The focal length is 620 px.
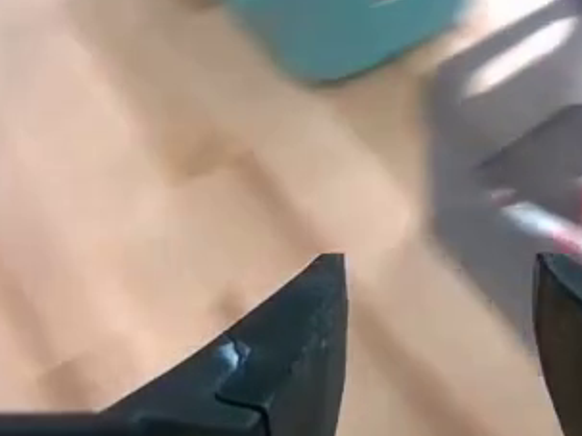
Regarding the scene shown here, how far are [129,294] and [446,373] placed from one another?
13.5 cm

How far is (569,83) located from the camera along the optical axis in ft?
0.94

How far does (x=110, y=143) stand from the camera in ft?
1.04

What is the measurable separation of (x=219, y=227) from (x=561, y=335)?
212 millimetres

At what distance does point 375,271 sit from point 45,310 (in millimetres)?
137

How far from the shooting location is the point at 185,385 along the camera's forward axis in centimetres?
6.6

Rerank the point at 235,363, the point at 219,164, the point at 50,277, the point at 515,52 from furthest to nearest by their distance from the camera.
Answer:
the point at 219,164
the point at 50,277
the point at 515,52
the point at 235,363

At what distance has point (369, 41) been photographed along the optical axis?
29.7cm

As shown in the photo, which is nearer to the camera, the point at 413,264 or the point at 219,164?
the point at 413,264

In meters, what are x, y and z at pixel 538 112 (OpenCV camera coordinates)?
(0.121, -0.051, 0.290)

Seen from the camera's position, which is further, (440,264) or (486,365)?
(440,264)

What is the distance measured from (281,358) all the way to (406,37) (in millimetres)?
269

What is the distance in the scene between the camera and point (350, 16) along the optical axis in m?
0.27

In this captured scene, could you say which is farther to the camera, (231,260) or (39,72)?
(39,72)

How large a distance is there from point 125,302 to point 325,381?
20.5cm

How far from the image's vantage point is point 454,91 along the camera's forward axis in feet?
0.77

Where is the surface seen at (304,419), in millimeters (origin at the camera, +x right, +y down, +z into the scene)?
(2, 23, 74)

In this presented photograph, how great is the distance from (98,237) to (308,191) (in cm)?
9.3

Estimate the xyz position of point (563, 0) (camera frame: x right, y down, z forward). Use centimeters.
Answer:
(11.0, -8.8, 23.5)

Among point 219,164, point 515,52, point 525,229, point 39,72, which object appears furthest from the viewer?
point 39,72

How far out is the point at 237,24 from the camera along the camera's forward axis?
1.147 feet

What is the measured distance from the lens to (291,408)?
67 mm

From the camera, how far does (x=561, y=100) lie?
29.4cm
